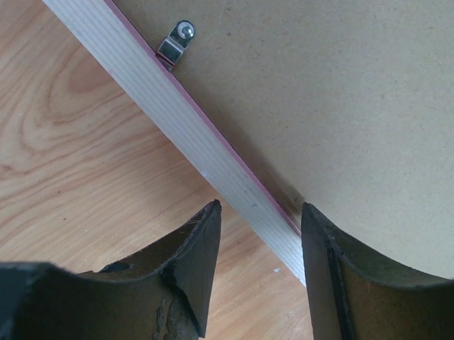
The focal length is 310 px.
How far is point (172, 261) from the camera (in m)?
0.078
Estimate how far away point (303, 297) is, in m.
0.198
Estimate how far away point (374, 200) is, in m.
0.159
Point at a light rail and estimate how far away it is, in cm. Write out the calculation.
Location: (169, 106)
Edges: (173, 143), (204, 114)
Apparent size = sqrt((204 - 173)**2 + (143 - 114)**2) = 42 px
Actual size ~ 1.7 cm
Distance from the camera = focal length * actual size / apparent size = 310 * 1.7 / 42 = 12.5 cm
